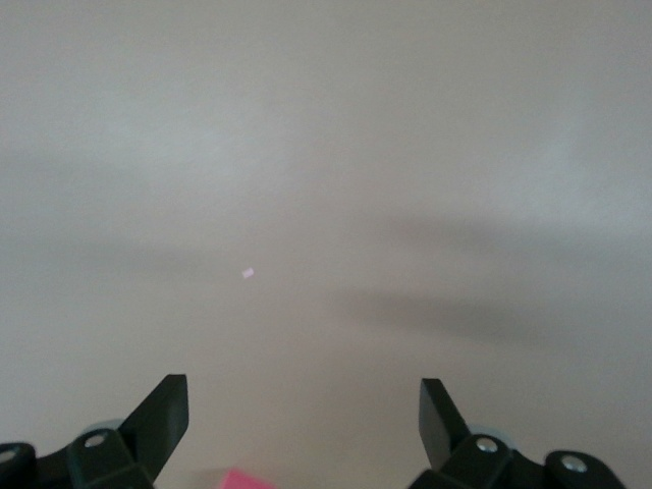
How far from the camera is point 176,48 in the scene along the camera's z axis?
40.0 cm

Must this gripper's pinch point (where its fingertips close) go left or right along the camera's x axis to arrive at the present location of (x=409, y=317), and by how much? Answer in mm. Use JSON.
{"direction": "right", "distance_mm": 98}

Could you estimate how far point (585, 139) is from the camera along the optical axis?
399mm

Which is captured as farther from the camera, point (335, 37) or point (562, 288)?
point (562, 288)

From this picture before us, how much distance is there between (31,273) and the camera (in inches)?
17.41

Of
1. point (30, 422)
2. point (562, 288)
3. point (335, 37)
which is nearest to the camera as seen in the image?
point (335, 37)

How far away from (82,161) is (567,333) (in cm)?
56.0

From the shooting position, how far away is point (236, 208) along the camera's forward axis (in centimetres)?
42.3

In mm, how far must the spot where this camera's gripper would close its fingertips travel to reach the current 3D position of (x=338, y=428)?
329

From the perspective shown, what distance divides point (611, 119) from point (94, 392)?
64.2 centimetres

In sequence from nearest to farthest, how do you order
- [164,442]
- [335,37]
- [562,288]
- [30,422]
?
[164,442] → [335,37] → [562,288] → [30,422]

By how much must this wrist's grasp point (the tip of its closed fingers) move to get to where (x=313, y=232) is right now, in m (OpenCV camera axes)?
(-0.007, -0.079, 0.260)

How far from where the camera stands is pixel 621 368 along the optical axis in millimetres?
434

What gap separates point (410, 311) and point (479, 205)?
13.5 centimetres

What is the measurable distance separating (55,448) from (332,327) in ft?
1.222

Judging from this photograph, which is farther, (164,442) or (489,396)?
(489,396)

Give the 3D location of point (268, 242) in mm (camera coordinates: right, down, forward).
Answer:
(-66, -6, 427)

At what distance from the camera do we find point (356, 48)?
0.394m

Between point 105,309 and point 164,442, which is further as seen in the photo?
point 105,309

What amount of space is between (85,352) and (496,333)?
469 mm

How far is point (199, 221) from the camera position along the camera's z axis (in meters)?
0.426

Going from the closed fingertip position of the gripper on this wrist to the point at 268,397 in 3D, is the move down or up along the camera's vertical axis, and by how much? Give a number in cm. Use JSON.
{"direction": "down", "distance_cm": 11.0}

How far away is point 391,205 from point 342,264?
82mm

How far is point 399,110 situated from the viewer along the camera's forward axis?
1.317 ft

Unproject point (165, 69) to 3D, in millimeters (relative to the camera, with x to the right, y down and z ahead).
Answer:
(-168, -184, 403)

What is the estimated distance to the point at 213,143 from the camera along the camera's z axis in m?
0.413

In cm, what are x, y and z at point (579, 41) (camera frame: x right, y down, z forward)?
(24.6, -20.5, 38.6)
